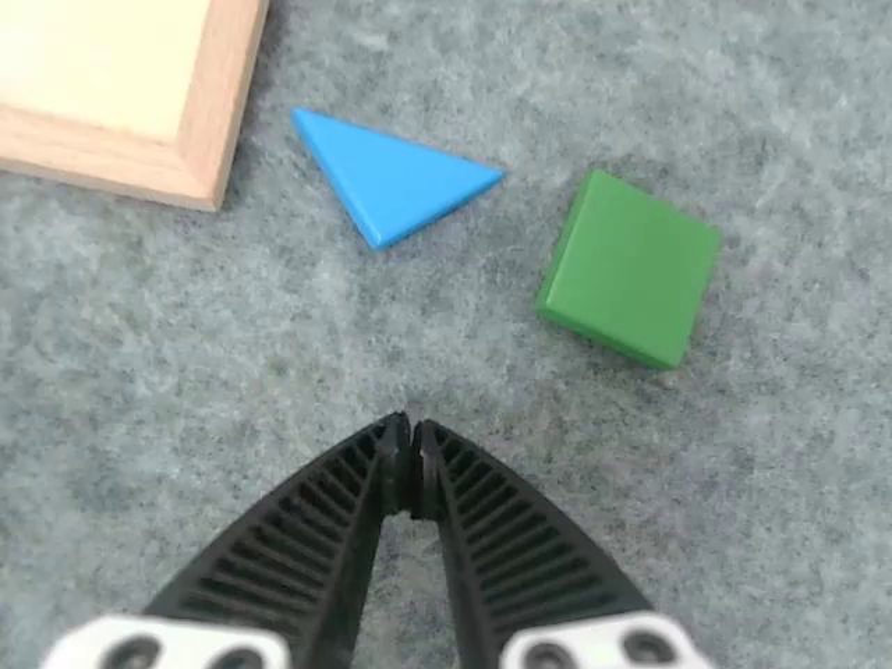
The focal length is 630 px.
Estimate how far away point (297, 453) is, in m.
0.13
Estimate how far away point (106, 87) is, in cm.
13.2
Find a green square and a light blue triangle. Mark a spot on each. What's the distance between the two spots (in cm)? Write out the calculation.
Green square: at (630, 269), depth: about 14.3 cm
Light blue triangle: at (392, 183), depth: about 13.5 cm
Offset across the image: about 5.6 cm
Depth offset = 14.3 - 13.5 = 0.8 cm
Distance = sqrt(offset across the image^2 + depth offset^2) = sqrt(5.6^2 + 0.8^2) = 5.7 cm
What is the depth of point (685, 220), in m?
0.15
